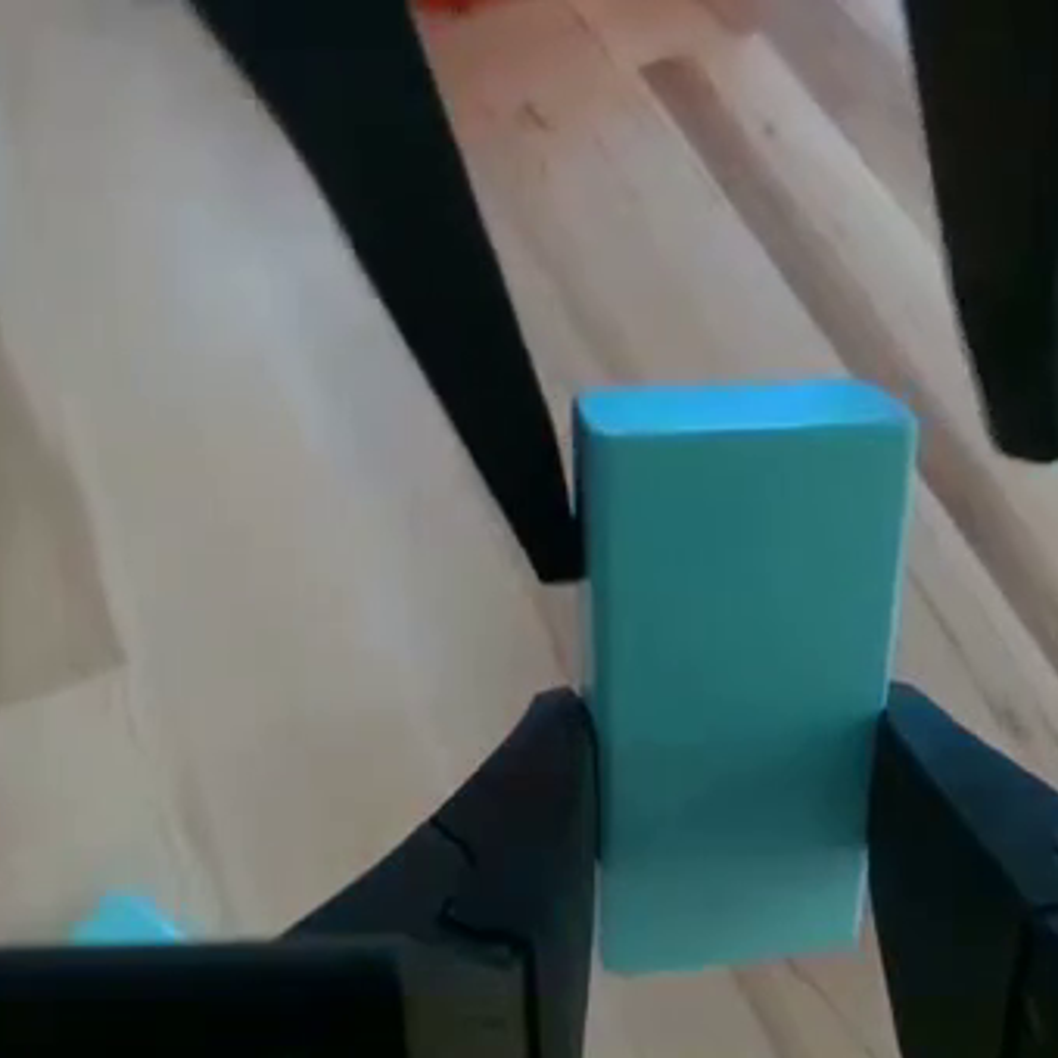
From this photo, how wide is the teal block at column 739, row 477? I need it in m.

0.030 m.

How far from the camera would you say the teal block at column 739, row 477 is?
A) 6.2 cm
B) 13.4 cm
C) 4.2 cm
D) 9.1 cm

D

